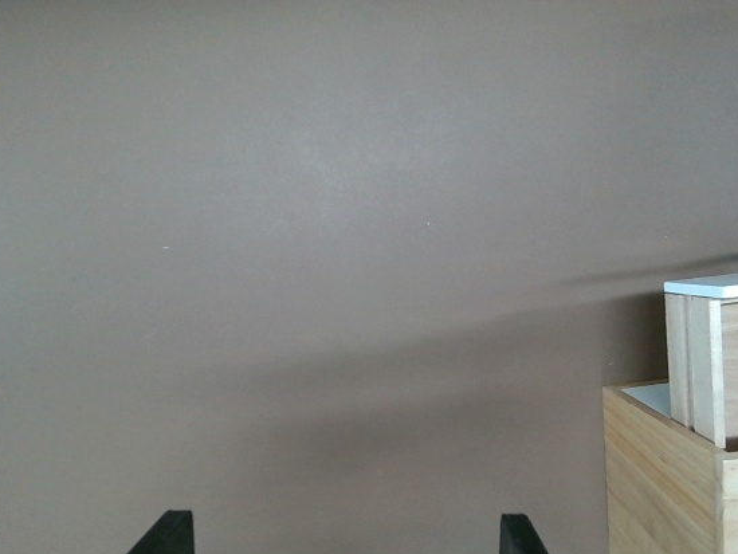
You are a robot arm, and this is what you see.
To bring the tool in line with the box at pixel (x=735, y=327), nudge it right.
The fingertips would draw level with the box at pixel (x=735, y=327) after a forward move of 29 cm.
